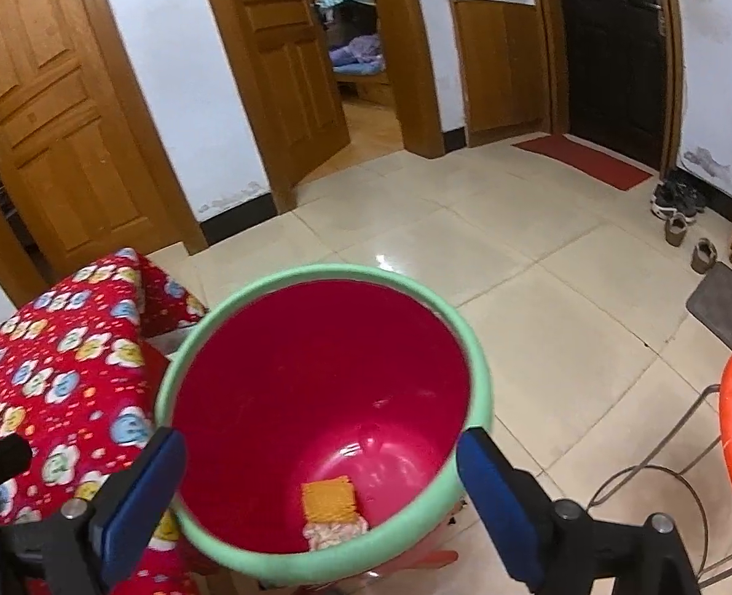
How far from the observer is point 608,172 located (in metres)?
1.64

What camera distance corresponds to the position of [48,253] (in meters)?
1.44

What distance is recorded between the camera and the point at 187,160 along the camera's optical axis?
4.405 feet

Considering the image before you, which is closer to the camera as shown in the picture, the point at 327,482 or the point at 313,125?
the point at 327,482

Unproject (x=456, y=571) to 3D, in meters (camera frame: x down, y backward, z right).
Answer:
(0.471, -0.519, 0.176)

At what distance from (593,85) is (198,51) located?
2.17 meters

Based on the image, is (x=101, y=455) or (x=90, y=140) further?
(x=90, y=140)

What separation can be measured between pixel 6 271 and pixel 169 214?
32.48 inches

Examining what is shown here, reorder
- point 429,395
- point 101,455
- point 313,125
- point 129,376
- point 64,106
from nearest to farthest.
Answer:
point 101,455 < point 129,376 < point 429,395 < point 64,106 < point 313,125

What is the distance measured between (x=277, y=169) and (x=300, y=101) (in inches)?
23.47

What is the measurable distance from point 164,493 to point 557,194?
175.7 centimetres

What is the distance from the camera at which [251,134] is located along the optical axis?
56.16 inches

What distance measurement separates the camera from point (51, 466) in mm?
177

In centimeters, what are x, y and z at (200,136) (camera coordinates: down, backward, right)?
(-66.5, -131.7, -64.4)

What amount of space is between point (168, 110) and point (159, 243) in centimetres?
69.0

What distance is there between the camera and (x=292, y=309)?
332mm

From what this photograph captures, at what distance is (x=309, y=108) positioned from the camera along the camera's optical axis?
1940mm

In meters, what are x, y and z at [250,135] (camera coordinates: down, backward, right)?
(-0.690, -1.427, -0.463)

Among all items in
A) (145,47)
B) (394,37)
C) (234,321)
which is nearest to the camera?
(234,321)

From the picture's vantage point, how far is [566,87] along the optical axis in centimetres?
194.2

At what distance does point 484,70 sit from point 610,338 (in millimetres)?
1641

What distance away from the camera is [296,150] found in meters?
1.92

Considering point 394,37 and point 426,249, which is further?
point 394,37
